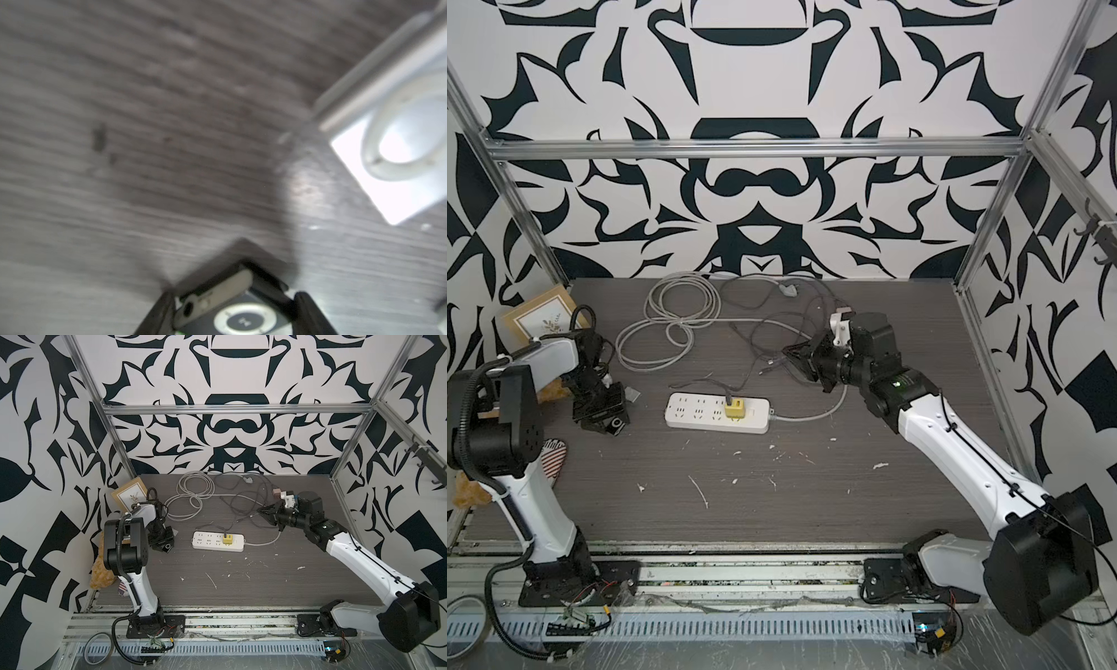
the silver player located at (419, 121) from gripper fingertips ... 3 inches
